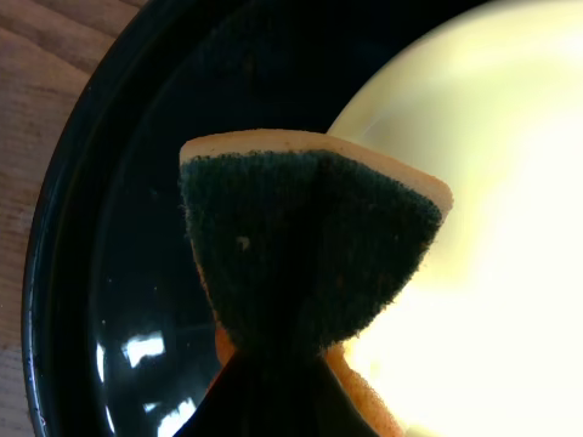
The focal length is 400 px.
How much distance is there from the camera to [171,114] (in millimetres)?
156

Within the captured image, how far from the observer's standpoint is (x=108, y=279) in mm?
157

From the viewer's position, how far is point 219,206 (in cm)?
7.1

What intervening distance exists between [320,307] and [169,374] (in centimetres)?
11.6

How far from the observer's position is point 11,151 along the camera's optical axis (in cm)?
15.0

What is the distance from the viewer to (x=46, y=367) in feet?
0.454

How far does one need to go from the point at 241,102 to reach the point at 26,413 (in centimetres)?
15.6

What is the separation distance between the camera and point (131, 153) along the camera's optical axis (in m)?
0.154

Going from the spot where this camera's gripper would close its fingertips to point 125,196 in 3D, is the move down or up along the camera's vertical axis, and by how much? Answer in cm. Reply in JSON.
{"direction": "up", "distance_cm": 4.3}

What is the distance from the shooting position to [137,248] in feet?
0.519

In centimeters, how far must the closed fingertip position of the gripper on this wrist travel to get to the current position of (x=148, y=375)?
9.2

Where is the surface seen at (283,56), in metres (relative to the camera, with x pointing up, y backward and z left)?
(0.067, -0.162, 0.003)

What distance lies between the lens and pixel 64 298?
144 mm

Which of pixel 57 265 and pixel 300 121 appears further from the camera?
pixel 300 121

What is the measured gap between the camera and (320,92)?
0.165 m

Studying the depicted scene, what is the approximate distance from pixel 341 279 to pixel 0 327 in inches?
6.05

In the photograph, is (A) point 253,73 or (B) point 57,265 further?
(A) point 253,73

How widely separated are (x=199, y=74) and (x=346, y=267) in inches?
4.57

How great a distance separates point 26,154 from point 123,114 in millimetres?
45

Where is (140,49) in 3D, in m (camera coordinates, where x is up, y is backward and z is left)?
(0.060, -0.137, 0.054)

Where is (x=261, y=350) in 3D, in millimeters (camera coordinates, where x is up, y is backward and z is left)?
(-25, -75, 6)

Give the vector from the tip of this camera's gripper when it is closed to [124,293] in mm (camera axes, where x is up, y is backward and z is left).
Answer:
(3, -63, 64)

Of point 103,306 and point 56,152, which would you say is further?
point 103,306

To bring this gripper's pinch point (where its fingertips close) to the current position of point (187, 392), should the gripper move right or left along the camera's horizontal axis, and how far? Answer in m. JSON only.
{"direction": "left", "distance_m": 0.039}

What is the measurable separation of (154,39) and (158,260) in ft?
0.276
